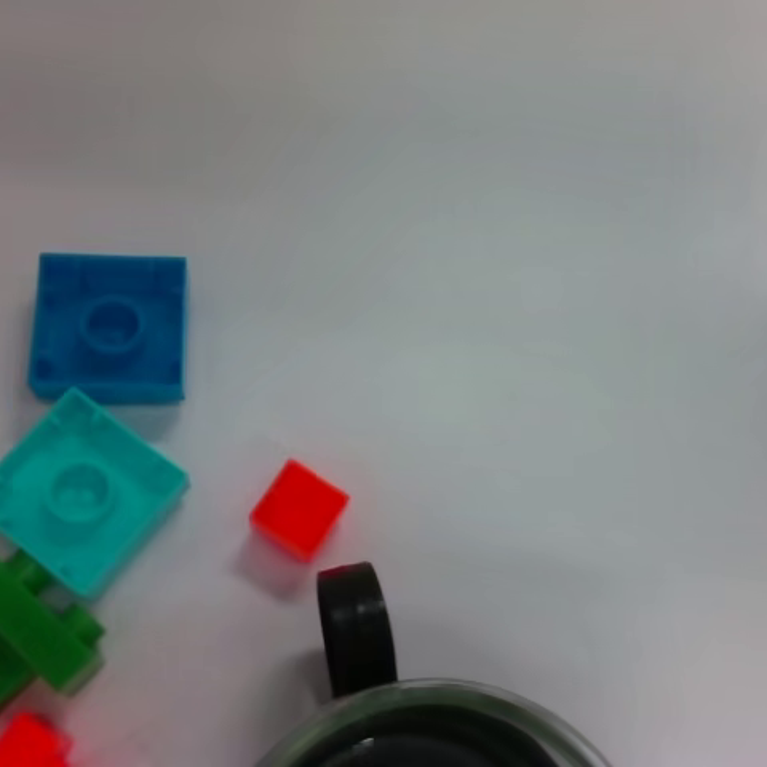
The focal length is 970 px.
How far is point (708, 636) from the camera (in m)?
0.218
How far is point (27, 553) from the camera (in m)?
0.196
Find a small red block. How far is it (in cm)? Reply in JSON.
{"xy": [299, 507], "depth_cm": 20.6}
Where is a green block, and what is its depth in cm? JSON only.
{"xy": [55, 643], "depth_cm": 18.6}
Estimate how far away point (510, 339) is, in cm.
23.6
